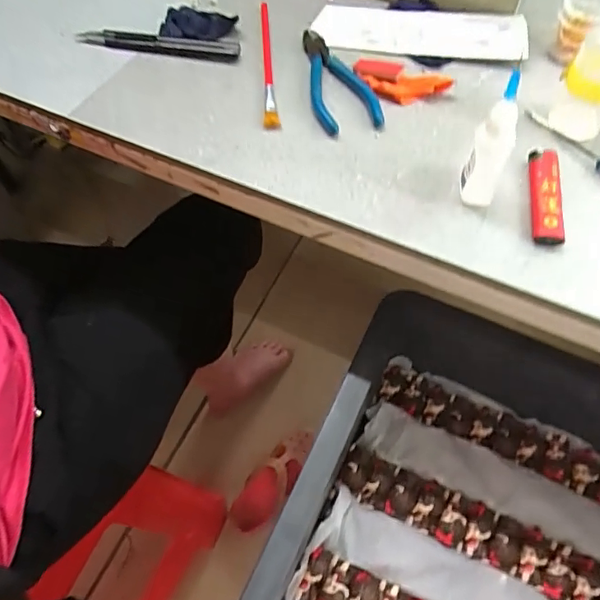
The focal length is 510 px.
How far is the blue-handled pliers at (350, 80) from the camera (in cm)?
40.1
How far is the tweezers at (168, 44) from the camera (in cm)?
43.1
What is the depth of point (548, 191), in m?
0.328
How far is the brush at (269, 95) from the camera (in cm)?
41.7
